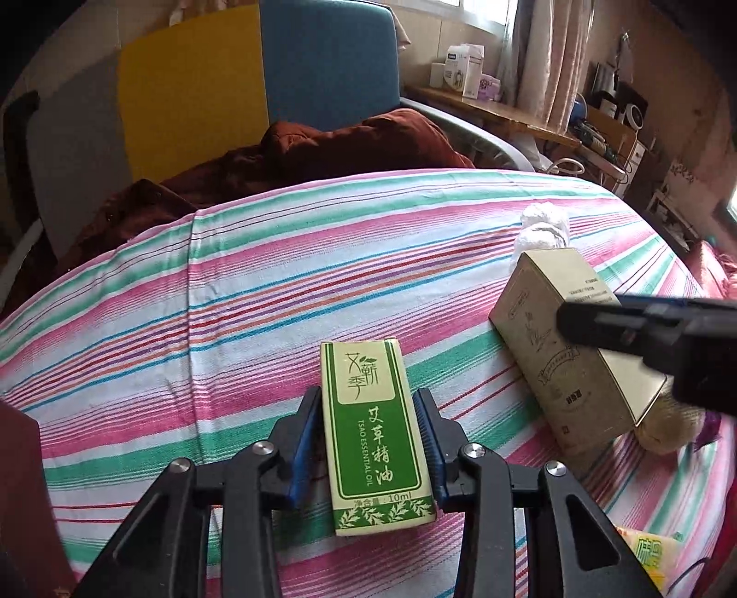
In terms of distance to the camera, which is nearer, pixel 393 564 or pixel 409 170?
pixel 393 564

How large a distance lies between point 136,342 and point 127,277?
72 millimetres

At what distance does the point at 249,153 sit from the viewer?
0.467m

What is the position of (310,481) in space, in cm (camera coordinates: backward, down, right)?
(-9.8, 6.3, -2.2)

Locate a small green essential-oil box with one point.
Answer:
[375, 435]

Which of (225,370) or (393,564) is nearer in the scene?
(393,564)

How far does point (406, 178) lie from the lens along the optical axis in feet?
0.837

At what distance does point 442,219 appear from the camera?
0.703 ft

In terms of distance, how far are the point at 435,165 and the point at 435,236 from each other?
6.32 inches

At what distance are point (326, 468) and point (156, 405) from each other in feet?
0.294

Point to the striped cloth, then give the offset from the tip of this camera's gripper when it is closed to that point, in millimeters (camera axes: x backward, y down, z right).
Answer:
(257,294), offset (-23, -50, -62)

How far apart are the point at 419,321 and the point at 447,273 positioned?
0.153 ft

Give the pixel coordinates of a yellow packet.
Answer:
(650,552)

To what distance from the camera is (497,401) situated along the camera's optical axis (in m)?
0.124

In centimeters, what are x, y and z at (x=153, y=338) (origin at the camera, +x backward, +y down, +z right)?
(-12.9, 1.0, -12.3)

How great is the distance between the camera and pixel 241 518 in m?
0.048

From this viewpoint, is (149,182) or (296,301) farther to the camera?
(149,182)

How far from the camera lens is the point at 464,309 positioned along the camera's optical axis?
0.518 feet

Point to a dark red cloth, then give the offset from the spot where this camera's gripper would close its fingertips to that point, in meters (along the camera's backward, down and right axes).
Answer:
(295, 155), offset (-0.244, -0.293, -0.110)

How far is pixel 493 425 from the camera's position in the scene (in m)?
0.117

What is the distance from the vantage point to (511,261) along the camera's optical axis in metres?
0.187
